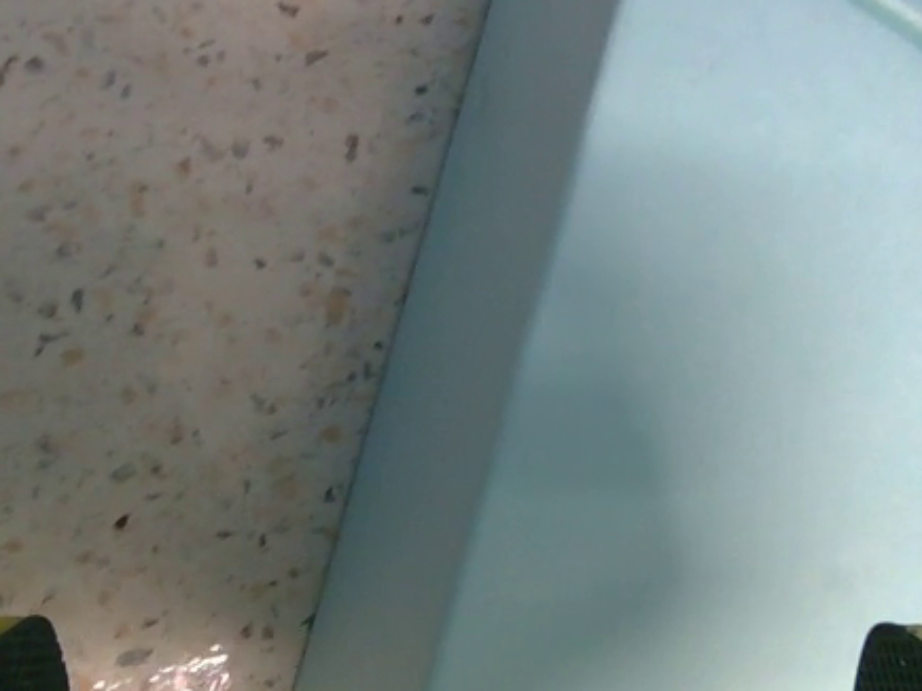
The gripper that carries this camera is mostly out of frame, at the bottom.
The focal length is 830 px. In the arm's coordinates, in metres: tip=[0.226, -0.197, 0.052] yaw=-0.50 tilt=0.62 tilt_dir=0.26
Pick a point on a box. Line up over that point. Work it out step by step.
Box: pixel (725, 429)
Going straight down, the gripper lands at: (439, 647)
Gap right in the image ≈ 0.042 m
Gap up in the image ≈ 0.024 m
Image right, in the arm's axes = (cos(yaw), sin(yaw)) = (cos(-0.50), sin(-0.50)) = (0.878, -0.479)
Image up, in the arm's axes = (-sin(yaw), cos(yaw)) = (0.479, 0.878)
Move = gap right · image right + gap up · image up = 0.042 · (0.878, -0.479) + 0.024 · (0.479, 0.878) = (0.048, 0.001) m
New position = tip + move = (0.226, -0.197) + (0.048, 0.001) = (0.274, -0.196) m
Length of the move = √(0.048² + 0.001²) = 0.048 m
Lined up before moving (within 0.02 m)? 0.048 ≥ 0.02, so no
